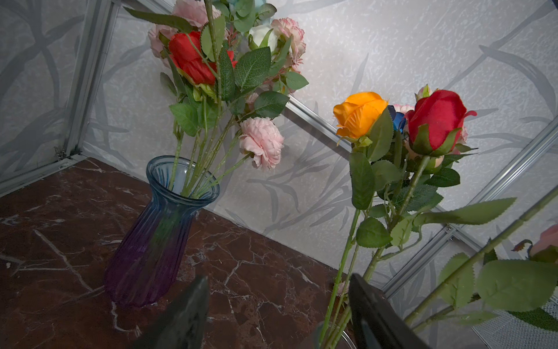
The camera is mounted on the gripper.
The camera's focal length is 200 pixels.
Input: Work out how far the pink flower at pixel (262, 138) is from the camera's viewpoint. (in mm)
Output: 275 millimeters
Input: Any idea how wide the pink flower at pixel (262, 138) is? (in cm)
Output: 6 centimeters
